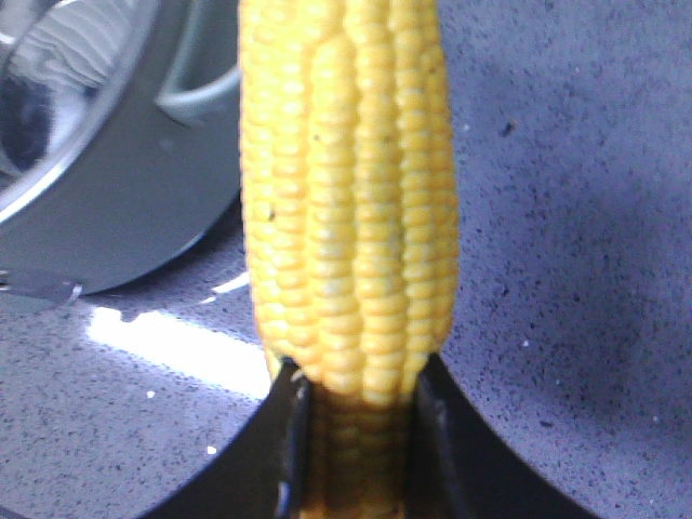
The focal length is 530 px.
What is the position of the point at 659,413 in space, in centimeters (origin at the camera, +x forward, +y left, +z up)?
(26.0, -15.0, -8.1)

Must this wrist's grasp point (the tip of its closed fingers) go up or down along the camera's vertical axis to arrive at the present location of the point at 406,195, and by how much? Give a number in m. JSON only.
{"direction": "up", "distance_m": 0.041}

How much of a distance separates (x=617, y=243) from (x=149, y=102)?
0.751 ft

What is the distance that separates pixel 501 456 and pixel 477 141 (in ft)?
0.770

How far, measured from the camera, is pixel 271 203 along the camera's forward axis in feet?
0.308

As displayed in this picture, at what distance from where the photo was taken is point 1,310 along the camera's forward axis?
1.028ft

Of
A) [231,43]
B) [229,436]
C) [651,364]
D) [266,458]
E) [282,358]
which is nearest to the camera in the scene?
[266,458]

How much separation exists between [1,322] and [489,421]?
280 mm

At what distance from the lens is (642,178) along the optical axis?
274 mm

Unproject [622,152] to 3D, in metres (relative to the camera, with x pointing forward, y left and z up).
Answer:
(0.277, -0.141, 0.049)

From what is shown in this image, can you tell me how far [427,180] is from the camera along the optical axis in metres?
0.092

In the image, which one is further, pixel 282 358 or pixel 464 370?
pixel 464 370

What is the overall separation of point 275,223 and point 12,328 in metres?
0.288

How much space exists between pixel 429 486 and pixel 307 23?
0.073 meters

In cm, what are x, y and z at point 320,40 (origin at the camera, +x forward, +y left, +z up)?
(8.8, 0.5, 3.4)

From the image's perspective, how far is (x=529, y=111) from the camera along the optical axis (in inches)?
11.25

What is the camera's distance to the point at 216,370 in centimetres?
29.1

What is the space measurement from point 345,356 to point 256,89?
5.0cm

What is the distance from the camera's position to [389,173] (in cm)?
9.0

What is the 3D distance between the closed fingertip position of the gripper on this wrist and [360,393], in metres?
0.024

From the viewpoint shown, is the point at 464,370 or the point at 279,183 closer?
the point at 279,183

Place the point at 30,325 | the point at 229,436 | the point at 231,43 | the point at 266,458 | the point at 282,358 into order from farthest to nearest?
the point at 30,325
the point at 229,436
the point at 231,43
the point at 282,358
the point at 266,458

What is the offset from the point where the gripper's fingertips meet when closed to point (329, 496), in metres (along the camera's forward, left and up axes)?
(-0.021, 0.004, -0.013)

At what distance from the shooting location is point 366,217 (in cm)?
9.0

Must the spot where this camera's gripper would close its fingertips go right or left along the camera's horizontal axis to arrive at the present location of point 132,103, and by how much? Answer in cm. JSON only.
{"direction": "left", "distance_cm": 7.6}

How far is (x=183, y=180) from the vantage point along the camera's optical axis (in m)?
0.233

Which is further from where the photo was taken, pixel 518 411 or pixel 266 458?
pixel 518 411
